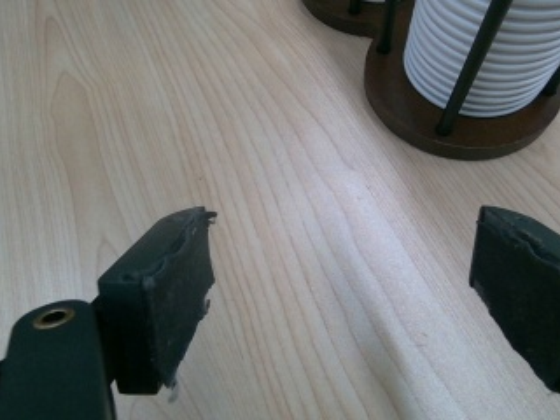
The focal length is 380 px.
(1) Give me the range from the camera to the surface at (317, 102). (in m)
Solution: 0.217 meters
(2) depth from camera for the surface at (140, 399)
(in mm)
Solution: 156 millimeters
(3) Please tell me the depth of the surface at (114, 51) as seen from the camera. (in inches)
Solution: 10.0 inches
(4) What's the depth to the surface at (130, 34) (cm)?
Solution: 26.1 centimeters
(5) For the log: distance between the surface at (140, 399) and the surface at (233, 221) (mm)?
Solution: 84 millimeters
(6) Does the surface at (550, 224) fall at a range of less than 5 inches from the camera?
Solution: Nope
